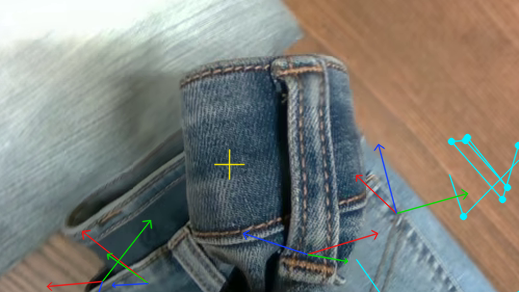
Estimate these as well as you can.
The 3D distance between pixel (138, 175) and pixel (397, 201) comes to 172 millimetres.
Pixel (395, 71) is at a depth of 248 millimetres.
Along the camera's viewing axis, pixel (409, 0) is 255 millimetres out.
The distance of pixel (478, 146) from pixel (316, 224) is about 238 millimetres.
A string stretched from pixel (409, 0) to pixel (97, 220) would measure 257 millimetres.
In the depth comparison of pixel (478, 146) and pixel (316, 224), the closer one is pixel (316, 224).
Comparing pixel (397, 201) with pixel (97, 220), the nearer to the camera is pixel (97, 220).
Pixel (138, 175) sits 170 millimetres from the camera.
